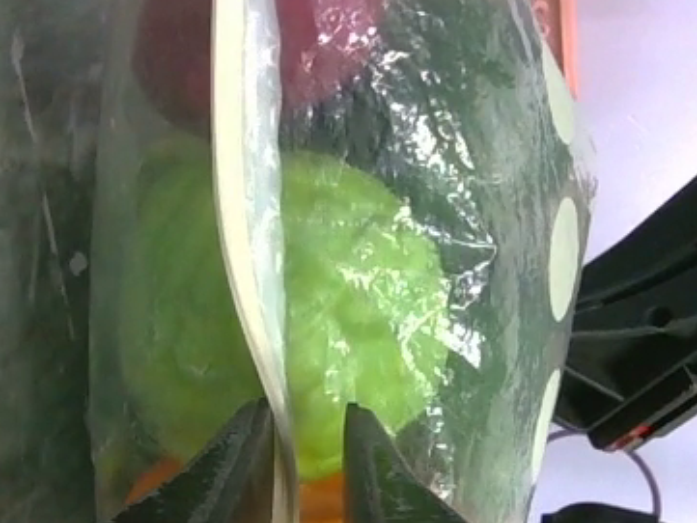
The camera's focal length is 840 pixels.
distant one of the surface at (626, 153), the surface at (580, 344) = surface at (626, 153)
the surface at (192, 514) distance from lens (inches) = 3.5
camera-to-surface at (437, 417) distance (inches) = 6.3
